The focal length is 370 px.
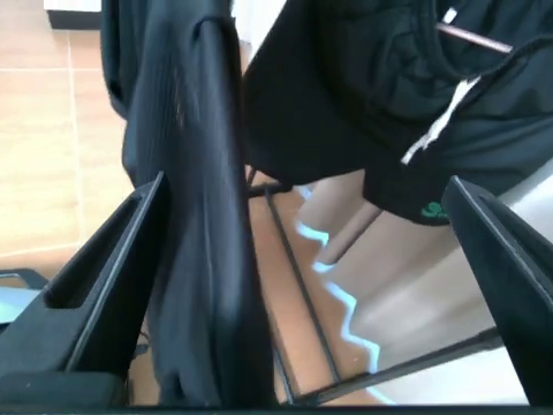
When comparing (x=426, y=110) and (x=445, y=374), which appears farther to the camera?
(x=445, y=374)

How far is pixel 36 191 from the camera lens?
1226mm

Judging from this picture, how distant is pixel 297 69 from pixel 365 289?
0.84 meters

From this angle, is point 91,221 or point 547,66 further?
point 91,221

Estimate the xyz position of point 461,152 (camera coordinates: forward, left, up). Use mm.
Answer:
(600, -301, 89)

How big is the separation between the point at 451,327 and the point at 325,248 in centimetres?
52.1

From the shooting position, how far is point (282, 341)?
1205 mm

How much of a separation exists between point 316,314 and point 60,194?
0.95 m

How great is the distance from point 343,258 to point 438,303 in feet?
1.35

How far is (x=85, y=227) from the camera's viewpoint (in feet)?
3.95

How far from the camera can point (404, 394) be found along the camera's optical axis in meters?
1.19

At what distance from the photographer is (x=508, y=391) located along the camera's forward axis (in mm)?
805

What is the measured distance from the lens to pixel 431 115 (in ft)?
1.89

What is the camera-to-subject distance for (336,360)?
1.21 m

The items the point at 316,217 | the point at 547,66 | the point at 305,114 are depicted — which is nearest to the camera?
the point at 547,66

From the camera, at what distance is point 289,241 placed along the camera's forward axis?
1.40m

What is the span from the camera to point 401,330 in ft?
3.66

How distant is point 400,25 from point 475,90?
0.509ft

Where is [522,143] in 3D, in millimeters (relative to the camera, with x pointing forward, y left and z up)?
(557, -374, 98)

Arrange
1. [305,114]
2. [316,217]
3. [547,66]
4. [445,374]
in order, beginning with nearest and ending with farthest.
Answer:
[547,66] < [305,114] < [445,374] < [316,217]

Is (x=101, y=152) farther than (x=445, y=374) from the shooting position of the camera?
Yes

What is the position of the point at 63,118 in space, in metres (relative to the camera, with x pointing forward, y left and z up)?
(1.392, 0.799, 0.336)

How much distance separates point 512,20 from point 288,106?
352mm
